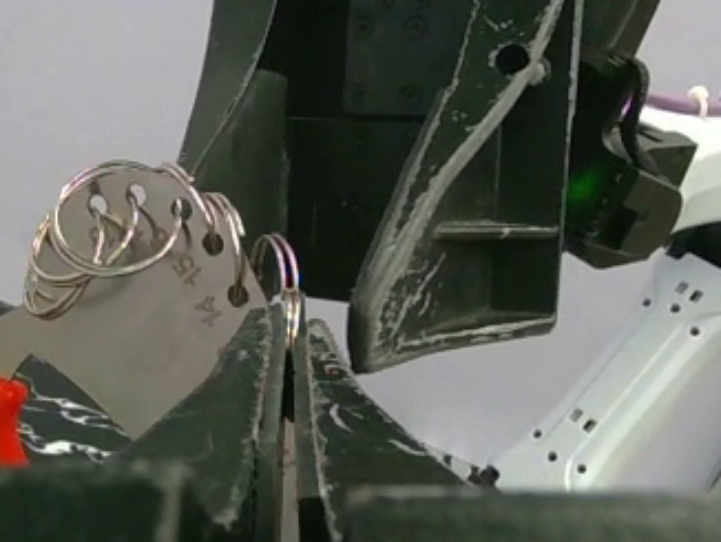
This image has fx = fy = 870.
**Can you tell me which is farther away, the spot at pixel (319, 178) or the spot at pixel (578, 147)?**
the spot at pixel (578, 147)

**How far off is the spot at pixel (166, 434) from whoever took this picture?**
88 mm

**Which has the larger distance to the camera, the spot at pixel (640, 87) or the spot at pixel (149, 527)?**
the spot at pixel (640, 87)

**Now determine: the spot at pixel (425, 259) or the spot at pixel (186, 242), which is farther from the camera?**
the spot at pixel (425, 259)

